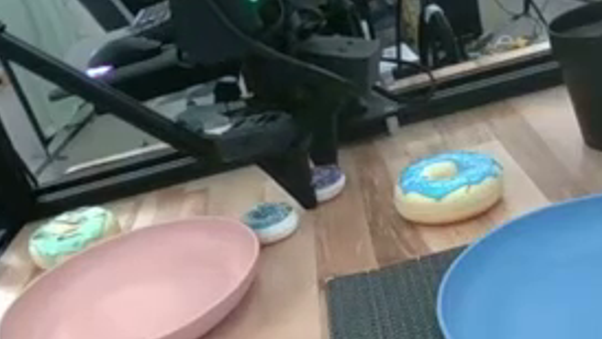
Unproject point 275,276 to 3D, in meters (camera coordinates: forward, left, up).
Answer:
(0.511, 0.018, -0.077)

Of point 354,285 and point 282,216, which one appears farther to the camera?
point 282,216

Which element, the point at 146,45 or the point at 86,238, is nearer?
the point at 86,238

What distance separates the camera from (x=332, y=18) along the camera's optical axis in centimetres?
58.1

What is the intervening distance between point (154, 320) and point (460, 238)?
0.220 m

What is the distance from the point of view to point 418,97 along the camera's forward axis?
2.494 feet

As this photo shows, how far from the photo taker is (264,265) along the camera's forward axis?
0.530m

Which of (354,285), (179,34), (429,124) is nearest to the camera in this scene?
(354,285)

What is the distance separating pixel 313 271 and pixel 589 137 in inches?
10.00

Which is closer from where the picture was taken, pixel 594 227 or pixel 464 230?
pixel 594 227

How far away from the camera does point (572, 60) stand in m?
0.547

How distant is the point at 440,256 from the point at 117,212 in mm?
383

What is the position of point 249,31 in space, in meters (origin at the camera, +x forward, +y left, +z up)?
(0.511, 0.035, 0.093)

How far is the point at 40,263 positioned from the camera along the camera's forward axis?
0.615 meters

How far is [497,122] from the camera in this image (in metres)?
0.686

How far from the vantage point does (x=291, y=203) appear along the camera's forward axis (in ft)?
2.067

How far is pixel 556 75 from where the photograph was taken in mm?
737

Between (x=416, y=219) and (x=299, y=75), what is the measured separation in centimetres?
13.4

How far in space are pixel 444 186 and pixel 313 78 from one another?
122 mm

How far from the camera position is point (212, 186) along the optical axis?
731 millimetres

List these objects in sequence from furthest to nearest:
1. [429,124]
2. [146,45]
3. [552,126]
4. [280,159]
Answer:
[146,45] → [429,124] → [552,126] → [280,159]

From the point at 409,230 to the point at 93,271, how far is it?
9.89 inches

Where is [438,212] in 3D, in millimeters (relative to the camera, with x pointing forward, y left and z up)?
(513, -99, -31)
